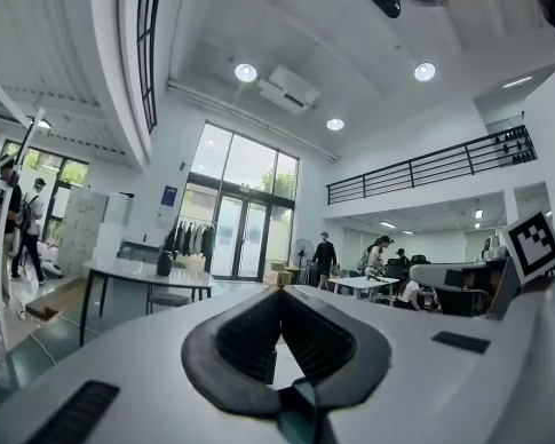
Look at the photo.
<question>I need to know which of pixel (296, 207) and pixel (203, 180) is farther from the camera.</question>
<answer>pixel (296, 207)</answer>
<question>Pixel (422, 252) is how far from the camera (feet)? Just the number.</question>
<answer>19.3</answer>
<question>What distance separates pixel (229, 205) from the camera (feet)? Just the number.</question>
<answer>15.4</answer>
